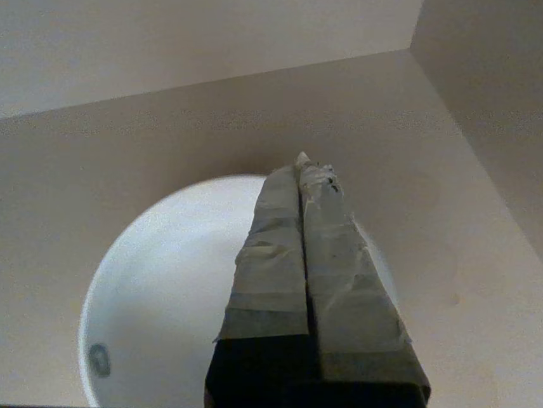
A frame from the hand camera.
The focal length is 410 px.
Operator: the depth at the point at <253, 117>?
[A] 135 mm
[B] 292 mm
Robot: B
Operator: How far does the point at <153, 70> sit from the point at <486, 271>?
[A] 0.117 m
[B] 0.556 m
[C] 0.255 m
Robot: C
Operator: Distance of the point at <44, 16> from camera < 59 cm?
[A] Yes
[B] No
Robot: A
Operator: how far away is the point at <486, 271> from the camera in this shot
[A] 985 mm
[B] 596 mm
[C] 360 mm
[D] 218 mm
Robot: D
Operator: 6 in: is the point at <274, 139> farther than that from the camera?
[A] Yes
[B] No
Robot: A
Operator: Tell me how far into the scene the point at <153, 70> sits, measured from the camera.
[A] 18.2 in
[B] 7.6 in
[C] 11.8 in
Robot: C
